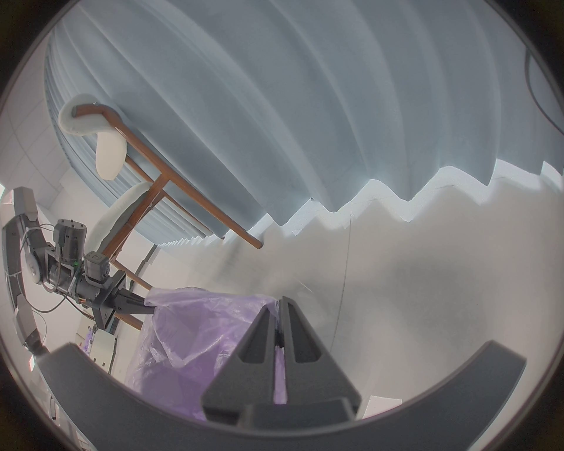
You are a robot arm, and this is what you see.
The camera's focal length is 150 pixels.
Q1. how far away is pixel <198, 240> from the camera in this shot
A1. Pixel <198, 240> sits 1050 mm from the camera.

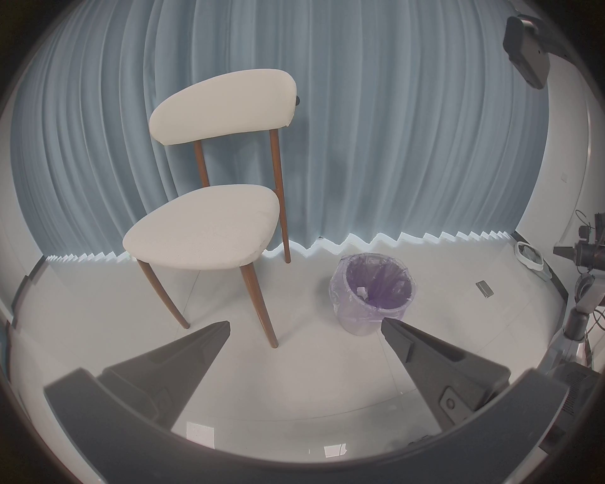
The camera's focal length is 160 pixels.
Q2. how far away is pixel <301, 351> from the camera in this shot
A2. Pixel <301, 351> sits 506 mm from the camera.

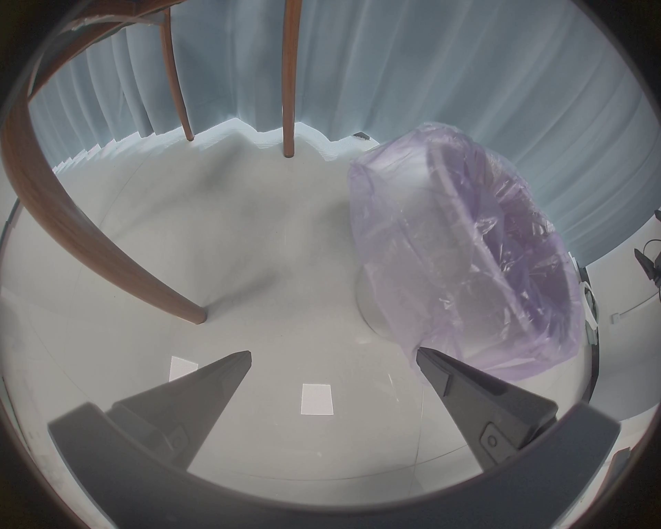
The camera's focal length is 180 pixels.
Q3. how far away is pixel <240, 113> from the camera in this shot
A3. Pixel <240, 113> sits 408 mm from the camera.

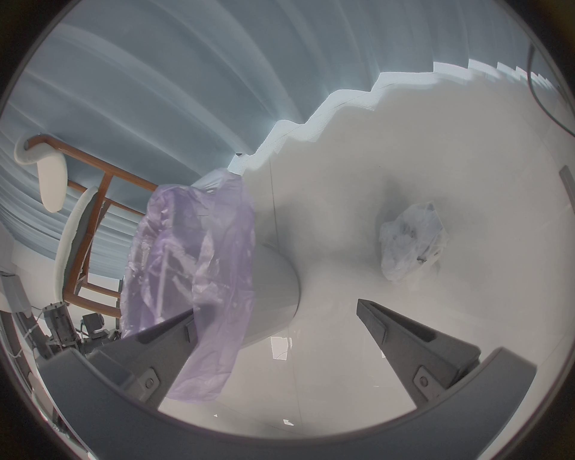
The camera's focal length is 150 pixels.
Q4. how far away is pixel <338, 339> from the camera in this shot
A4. Pixel <338, 339> sits 216 mm from the camera.

